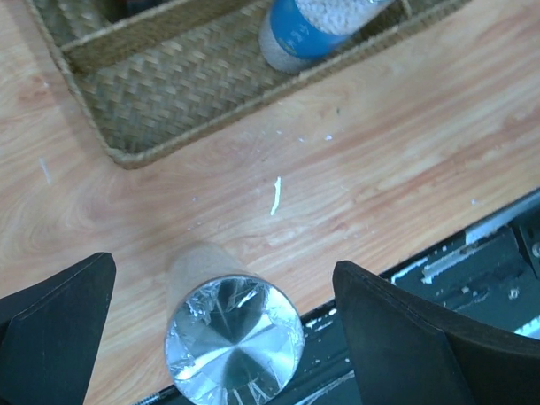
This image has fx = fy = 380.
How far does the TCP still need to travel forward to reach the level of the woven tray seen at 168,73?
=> ~21.4 centimeters
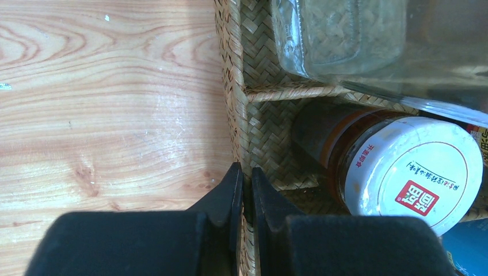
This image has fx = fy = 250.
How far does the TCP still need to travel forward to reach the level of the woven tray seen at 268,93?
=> ~1.0 centimeters
